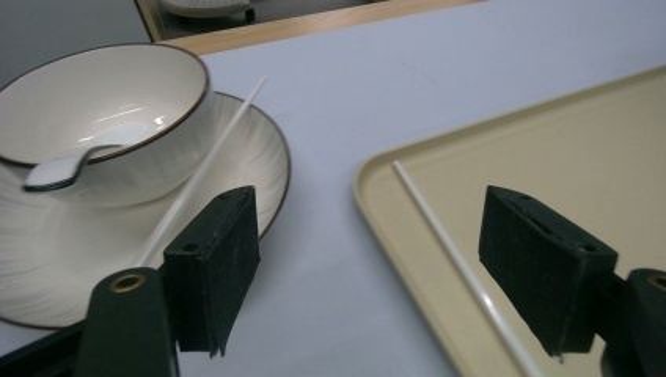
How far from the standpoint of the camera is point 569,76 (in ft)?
1.10

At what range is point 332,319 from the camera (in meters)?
0.18

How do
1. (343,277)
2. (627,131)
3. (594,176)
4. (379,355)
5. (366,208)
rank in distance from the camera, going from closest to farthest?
1. (379,355)
2. (343,277)
3. (366,208)
4. (594,176)
5. (627,131)

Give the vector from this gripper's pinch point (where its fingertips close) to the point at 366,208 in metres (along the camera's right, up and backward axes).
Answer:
(0.012, -0.005, -0.107)

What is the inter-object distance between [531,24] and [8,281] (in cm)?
52.9

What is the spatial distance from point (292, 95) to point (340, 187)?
0.386 ft

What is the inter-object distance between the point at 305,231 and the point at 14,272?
0.517 ft

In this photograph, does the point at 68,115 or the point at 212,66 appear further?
the point at 212,66

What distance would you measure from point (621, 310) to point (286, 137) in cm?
23.6

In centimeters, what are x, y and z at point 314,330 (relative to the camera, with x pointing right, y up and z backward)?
(-1.0, -7.4, -17.7)

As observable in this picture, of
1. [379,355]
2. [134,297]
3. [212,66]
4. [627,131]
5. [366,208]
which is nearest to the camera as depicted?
[134,297]

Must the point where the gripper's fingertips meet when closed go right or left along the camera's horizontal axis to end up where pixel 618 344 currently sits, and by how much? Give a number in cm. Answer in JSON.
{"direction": "right", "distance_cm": 4.5}

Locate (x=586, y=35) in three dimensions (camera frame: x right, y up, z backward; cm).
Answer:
(29.3, 17.7, -39.1)

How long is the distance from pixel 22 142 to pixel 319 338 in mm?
193

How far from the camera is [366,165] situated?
0.24 m

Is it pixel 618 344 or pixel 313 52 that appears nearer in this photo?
pixel 618 344

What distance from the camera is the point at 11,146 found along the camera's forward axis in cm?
17.6

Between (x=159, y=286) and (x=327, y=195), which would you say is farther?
(x=327, y=195)

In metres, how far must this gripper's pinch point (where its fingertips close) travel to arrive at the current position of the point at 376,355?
0.10

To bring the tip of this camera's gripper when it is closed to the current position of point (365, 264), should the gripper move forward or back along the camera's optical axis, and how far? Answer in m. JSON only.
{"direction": "forward", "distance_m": 0.088}

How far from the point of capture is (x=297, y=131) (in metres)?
0.28

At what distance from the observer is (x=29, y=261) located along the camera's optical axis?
0.620 ft

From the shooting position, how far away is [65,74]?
0.21 meters

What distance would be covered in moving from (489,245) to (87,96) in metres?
0.24

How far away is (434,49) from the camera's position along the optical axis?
1.202 feet

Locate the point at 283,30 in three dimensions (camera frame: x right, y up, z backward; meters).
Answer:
(-0.060, 0.191, -0.410)

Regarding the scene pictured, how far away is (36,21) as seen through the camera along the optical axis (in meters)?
1.01
